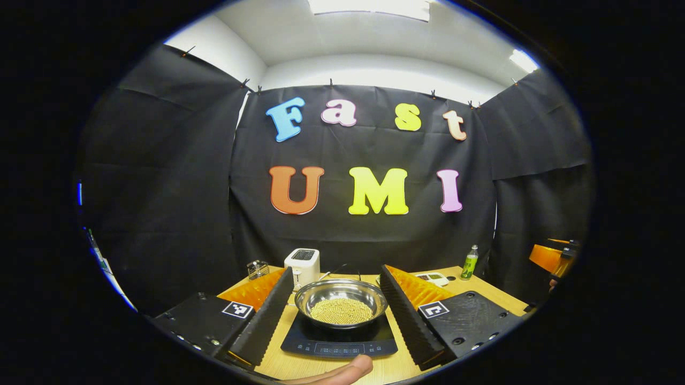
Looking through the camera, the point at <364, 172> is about 969 mm away.
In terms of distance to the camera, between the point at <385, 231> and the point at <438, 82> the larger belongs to the point at <438, 82>.
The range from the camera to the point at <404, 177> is 965 mm.
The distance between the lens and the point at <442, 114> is 993 mm.
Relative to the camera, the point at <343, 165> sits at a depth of 982 mm.
